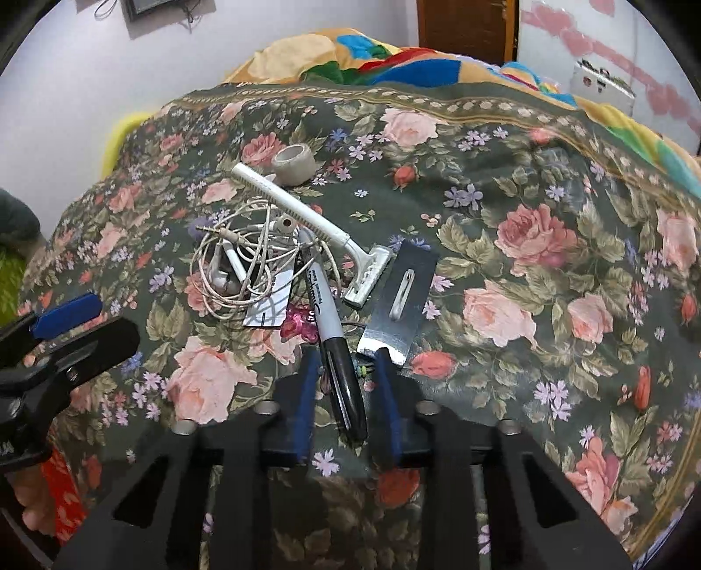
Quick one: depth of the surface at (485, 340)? Around 0.124 meters.
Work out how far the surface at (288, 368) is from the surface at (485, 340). Around 0.102 meters.
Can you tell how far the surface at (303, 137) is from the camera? Around 0.238 meters.
